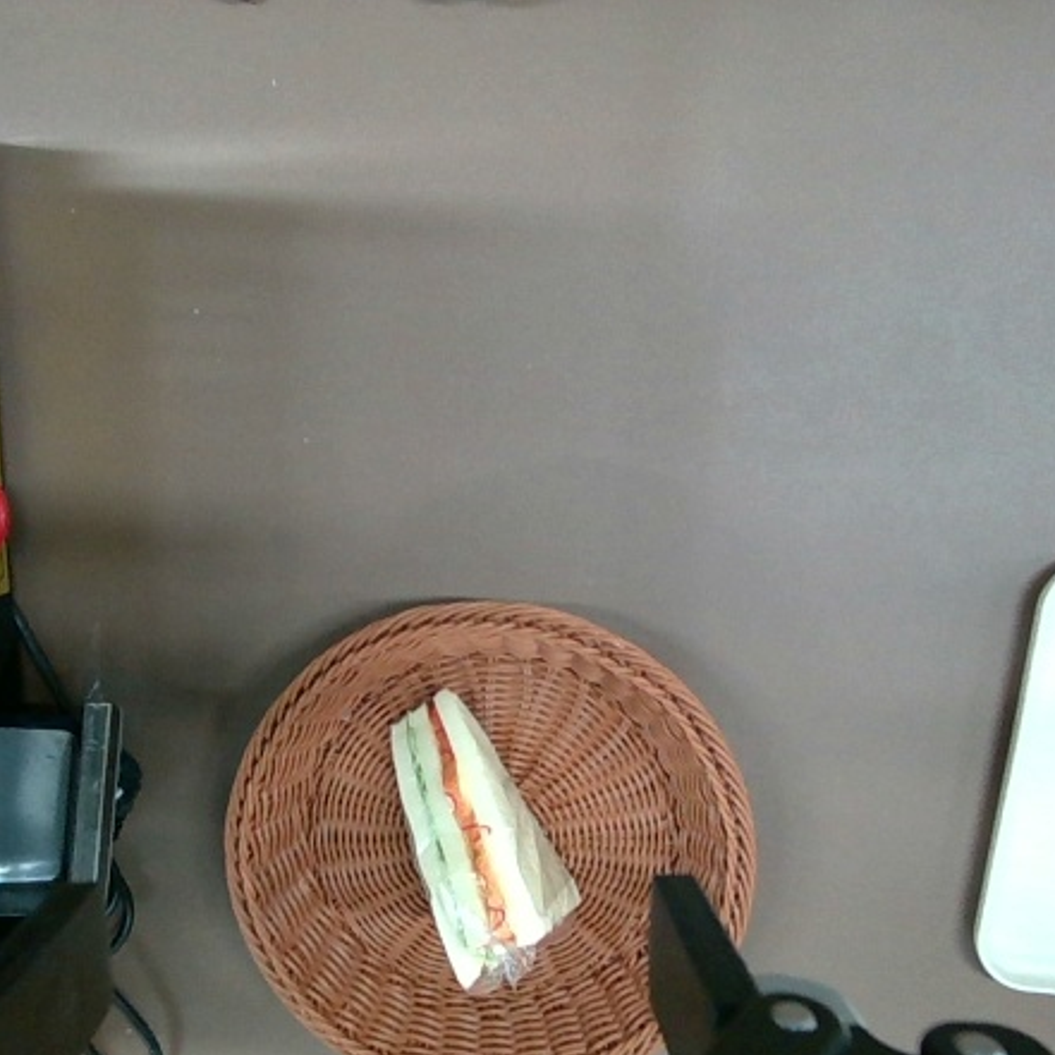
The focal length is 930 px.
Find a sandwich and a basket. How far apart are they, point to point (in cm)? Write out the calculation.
Sandwich: pixel (482, 843), depth ≈ 46.4 cm
Basket: pixel (331, 814), depth ≈ 55.5 cm
Gap across the image ≈ 9.2 cm
Depth gap = 55.5 − 46.4 = 9.1 cm
Straight-line distance = √(gap across the image² + depth gap²) = √(9.2² + 9.1²) = 12.9 cm
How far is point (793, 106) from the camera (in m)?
0.50
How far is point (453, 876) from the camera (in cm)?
46.1
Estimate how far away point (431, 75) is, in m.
0.50
